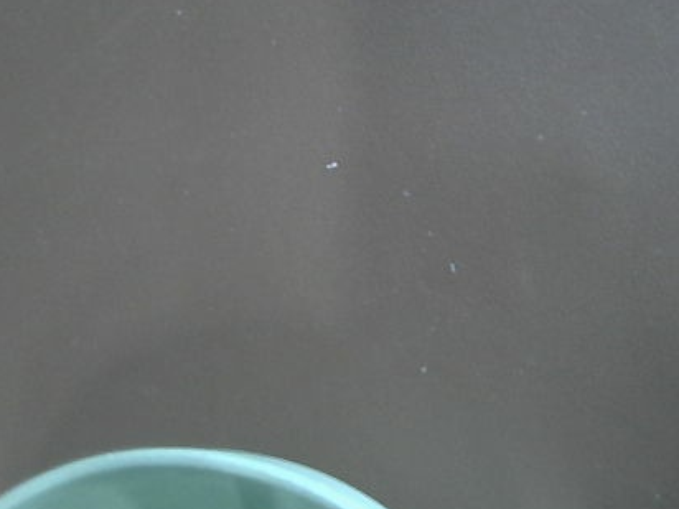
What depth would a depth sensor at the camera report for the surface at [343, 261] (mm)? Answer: 190 millimetres
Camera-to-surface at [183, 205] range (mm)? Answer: 202 millimetres
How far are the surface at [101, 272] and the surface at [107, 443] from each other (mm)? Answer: 45 millimetres
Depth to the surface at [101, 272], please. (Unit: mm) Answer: 207 millimetres
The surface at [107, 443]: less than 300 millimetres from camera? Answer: yes
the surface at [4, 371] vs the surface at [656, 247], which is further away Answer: the surface at [4, 371]
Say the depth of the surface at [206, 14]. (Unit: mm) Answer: 204 millimetres
